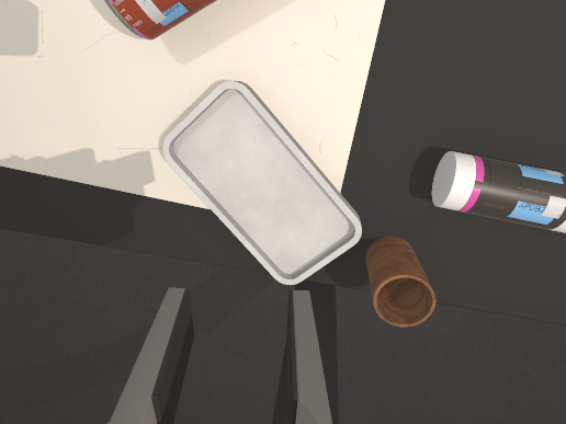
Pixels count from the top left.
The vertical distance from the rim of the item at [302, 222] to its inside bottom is 10 millimeters.
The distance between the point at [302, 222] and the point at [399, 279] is 107 millimeters.
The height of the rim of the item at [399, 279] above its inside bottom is 68 millimeters.
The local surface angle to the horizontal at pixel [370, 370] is 0 degrees.
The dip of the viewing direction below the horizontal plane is 68 degrees.
